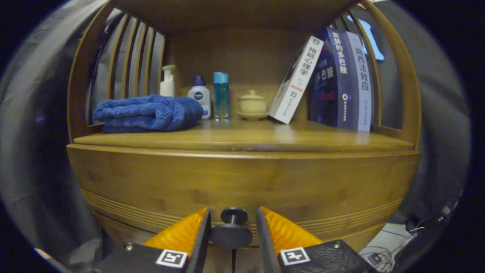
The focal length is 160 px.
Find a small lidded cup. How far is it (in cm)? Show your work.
Pixel: (253, 103)
Opposite edges: (238, 104), (267, 104)
Size in the image = 267 - 238 = 29 px
Actual size ~ 7.0 cm
Depth = focal length * actual size / size in the image = 160 * 7.0 / 29 = 38.6 cm
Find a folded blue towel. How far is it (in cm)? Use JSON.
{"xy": [148, 113], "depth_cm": 20.8}
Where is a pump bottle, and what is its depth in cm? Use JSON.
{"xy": [168, 82], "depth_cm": 40.2}
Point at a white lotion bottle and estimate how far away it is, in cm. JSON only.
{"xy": [199, 94], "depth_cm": 41.6}
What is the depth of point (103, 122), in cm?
23.0
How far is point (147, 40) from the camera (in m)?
0.324
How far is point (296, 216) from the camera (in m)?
0.151
